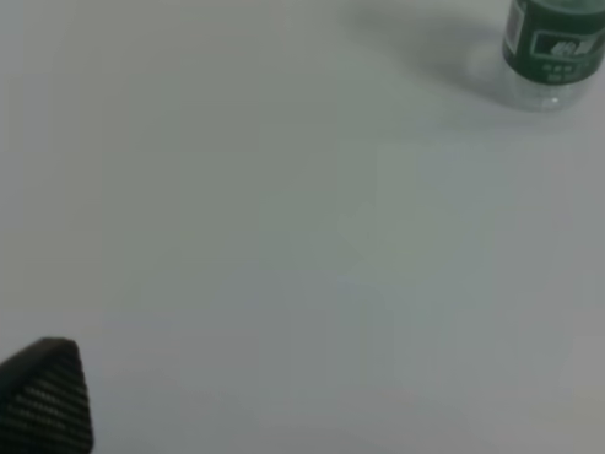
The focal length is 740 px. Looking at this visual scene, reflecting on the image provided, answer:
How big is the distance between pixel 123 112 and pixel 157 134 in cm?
2.8

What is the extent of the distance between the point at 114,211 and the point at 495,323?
0.205m

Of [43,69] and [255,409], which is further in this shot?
[43,69]

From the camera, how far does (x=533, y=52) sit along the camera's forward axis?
0.385 meters

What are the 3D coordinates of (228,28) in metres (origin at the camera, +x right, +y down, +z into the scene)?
(-0.047, -0.126, 0.476)

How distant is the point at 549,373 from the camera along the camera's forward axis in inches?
13.24

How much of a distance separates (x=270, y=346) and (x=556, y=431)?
13.3 centimetres

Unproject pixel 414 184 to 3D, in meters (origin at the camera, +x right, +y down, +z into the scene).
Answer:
(0.061, -0.023, 0.400)

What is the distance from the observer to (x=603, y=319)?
34.9 cm

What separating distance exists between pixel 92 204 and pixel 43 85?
9.8 centimetres

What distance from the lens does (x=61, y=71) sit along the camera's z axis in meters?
0.463

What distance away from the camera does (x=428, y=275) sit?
0.369 m

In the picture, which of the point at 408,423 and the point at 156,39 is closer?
the point at 408,423

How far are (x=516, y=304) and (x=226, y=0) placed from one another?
276mm

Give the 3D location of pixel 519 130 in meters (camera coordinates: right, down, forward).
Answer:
(0.123, -0.055, 0.416)

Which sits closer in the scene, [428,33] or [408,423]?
[408,423]

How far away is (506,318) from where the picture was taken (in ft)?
1.158

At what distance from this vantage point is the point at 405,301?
0.362 meters

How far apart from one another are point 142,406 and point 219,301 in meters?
0.254

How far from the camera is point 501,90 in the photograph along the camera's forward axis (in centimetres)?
43.3

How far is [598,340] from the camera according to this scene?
344mm
